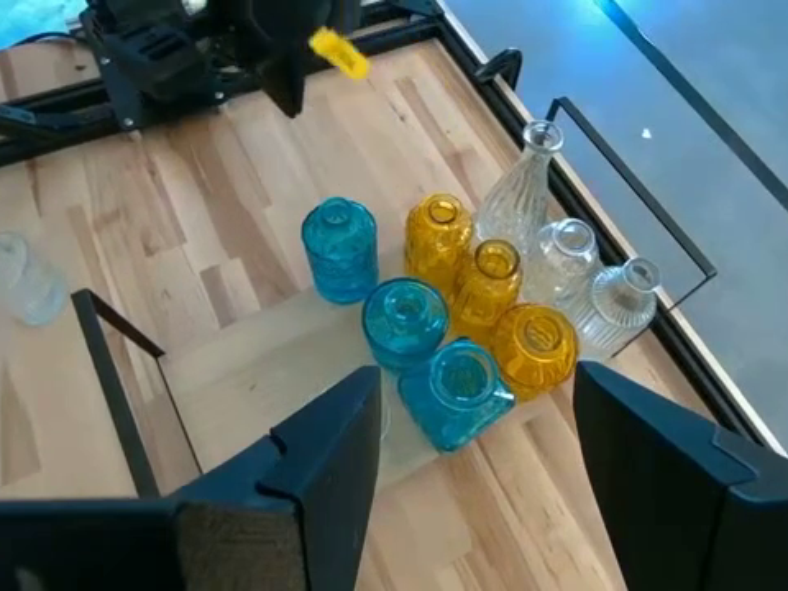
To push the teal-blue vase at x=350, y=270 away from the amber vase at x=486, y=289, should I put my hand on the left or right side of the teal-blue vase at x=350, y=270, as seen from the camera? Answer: right
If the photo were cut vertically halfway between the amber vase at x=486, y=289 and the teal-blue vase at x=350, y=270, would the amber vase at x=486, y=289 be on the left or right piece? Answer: right
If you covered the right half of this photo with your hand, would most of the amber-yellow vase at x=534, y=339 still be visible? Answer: no
